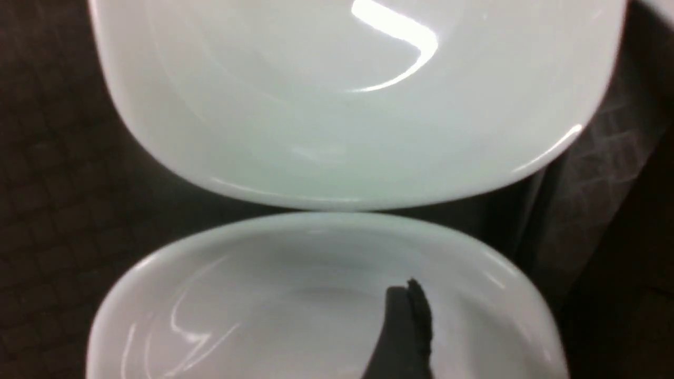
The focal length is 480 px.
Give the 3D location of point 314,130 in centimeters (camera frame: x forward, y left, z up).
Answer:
(13.8, 1.0, 2.0)

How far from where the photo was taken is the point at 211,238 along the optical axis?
12.9 cm

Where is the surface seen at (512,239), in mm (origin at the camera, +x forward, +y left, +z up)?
(159, -55, -14)

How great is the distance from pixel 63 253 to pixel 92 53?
0.069 metres

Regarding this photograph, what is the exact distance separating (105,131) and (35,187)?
32mm

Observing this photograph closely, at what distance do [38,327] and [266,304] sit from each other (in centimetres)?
8.6

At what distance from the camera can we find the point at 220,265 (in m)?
0.138

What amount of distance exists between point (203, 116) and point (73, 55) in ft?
0.209

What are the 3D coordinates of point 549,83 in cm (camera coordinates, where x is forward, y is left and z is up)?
(12.1, -5.1, 2.9)

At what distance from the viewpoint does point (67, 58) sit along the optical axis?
0.160m

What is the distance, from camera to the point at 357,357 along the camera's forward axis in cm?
15.6

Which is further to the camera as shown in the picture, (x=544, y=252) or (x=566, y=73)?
(x=544, y=252)

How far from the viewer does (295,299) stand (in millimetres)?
153

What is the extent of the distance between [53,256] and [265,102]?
95 millimetres

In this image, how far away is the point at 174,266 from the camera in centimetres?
13.3

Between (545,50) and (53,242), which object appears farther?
(53,242)

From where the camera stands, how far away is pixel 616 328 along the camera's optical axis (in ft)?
0.469

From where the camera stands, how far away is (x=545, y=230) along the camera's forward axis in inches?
6.26

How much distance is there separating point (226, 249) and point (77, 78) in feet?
0.272

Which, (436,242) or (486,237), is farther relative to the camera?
(486,237)

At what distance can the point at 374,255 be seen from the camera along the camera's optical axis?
13.5cm
